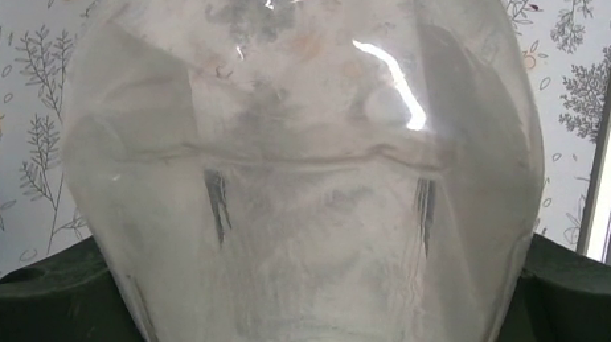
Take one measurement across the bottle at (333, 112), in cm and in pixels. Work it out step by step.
Real span ≈ 26.2 cm
Opposite edges: (65, 112), (534, 112)
Span in the image = 534 − 65 = 469 px
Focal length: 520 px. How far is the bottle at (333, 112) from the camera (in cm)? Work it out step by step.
Depth = focal length × real span / span in the image = 520 × 26.2 / 469 = 29.0 cm
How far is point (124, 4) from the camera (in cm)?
29.7
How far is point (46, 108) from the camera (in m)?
0.29
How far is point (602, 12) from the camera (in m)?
0.28
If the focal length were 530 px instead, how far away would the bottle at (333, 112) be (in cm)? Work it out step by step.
Depth = focal length × real span / span in the image = 530 × 26.2 / 469 = 29.6 cm
